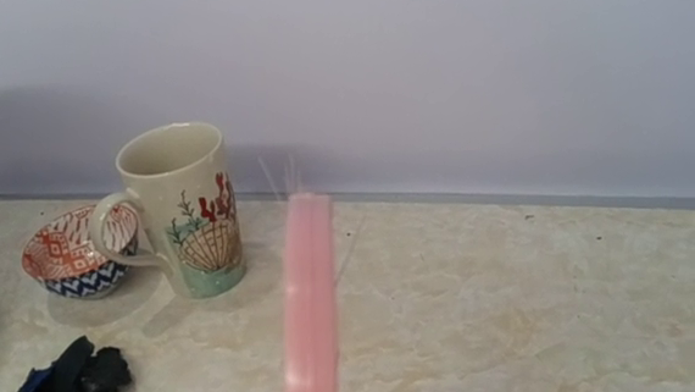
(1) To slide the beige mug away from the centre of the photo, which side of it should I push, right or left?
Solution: right
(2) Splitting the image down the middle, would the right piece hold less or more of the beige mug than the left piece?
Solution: less
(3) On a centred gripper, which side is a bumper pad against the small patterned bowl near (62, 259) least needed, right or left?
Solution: right
